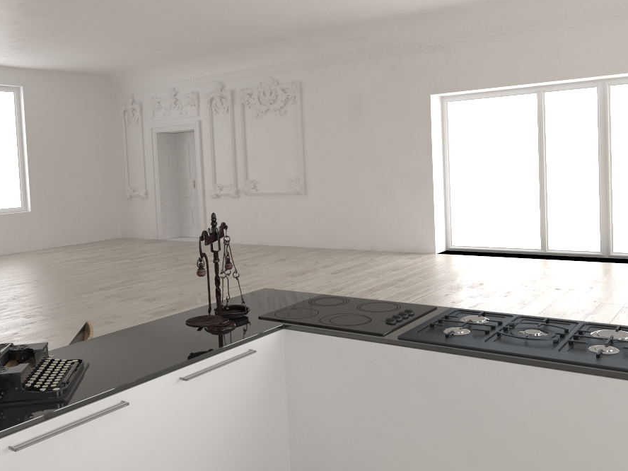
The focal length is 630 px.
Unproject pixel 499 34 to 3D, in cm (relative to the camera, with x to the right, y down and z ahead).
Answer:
(279, -302, 926)

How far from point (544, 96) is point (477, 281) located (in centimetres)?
344

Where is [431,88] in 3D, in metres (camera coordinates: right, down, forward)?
(1.90, -2.38, 10.01)

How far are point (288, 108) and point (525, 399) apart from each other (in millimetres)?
10081

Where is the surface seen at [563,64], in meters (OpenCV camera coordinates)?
(3.56, -2.43, 8.83)

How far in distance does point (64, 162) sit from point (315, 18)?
7.15 meters

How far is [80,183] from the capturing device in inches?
552

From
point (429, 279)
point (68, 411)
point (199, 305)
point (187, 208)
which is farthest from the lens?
point (187, 208)

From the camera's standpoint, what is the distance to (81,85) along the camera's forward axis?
13918 millimetres

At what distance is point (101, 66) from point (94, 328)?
8.28 metres

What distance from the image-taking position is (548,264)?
893 cm

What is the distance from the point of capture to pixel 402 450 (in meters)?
2.40

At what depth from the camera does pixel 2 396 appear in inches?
72.9

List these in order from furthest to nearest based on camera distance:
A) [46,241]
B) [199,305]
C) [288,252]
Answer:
[46,241], [288,252], [199,305]

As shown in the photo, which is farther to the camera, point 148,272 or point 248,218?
point 248,218

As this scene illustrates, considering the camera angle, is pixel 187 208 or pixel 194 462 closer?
pixel 194 462

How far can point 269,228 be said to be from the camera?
12296 millimetres

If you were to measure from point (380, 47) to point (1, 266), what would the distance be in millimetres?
7584

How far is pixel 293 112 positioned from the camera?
11634 millimetres

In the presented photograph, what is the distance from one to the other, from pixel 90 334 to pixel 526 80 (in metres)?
7.87

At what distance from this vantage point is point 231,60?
40.0 feet

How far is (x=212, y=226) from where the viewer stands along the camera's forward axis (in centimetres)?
259

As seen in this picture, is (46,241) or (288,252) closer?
(288,252)
